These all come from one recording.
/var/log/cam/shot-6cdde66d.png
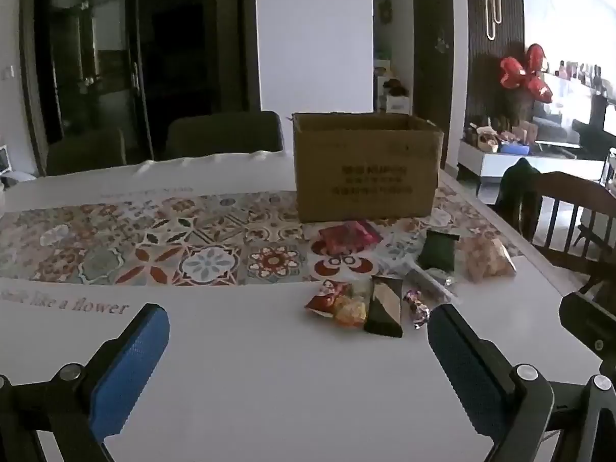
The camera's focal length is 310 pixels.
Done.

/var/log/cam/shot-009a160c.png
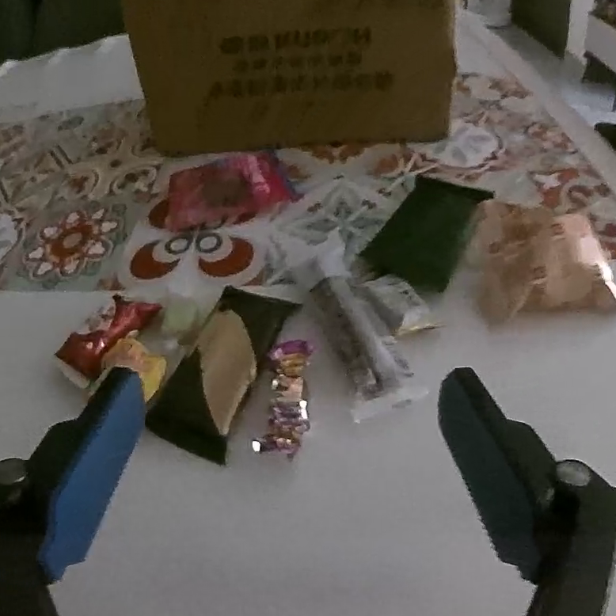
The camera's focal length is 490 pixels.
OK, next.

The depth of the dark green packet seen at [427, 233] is 0.263 metres.
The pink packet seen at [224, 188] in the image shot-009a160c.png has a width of 0.045 metres.
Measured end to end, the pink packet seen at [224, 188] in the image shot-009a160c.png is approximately 0.080 metres.
